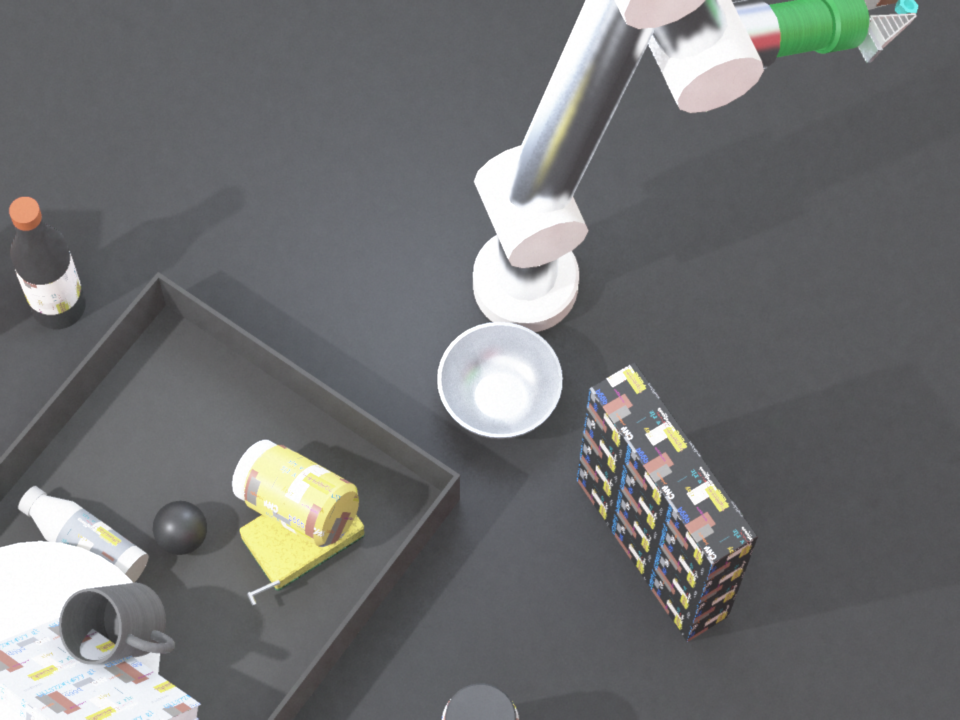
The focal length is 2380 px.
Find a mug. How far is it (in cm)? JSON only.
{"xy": [116, 621], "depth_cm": 241.3}
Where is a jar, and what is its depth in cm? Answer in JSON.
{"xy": [296, 493], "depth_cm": 244.0}
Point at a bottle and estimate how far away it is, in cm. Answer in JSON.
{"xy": [82, 531], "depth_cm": 246.8}
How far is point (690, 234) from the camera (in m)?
2.669
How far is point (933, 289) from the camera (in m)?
2.646
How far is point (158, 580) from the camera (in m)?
2.499
